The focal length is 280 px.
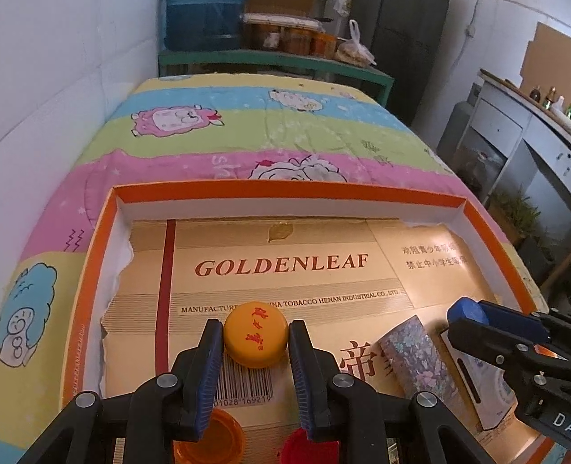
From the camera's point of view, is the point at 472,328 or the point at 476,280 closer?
the point at 472,328

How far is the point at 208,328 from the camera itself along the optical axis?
10.7 centimetres

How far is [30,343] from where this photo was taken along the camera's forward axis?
0.094 m

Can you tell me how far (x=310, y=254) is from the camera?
7.07 inches

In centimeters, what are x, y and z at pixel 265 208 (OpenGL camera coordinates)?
(-1.3, 1.6, -19.0)

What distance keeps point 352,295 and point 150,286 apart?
0.386 feet

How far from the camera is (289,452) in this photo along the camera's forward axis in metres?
0.077

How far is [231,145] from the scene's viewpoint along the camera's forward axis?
27.5 cm

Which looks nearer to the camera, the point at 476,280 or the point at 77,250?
the point at 77,250

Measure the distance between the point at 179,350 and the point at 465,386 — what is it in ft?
0.555

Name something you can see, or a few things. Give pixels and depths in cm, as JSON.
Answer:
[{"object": "orange-rimmed box", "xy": [92, 272], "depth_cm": 11.3}, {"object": "striped blanket", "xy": [263, 129], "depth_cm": 31.5}, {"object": "yellow cap", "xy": [256, 339], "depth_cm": 11.1}, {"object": "red cap", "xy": [310, 458], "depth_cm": 7.6}, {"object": "upturned orange cap", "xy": [213, 447], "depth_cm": 8.3}]

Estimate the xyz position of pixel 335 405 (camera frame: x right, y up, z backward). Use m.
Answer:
(0.016, -0.050, -0.069)

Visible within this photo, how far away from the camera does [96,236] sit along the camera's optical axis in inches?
4.81

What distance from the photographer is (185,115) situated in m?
0.322

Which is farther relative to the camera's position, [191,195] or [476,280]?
[476,280]

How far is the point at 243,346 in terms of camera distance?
0.355ft

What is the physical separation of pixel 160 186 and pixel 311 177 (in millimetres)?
135

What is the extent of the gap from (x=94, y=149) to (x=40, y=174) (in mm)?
86
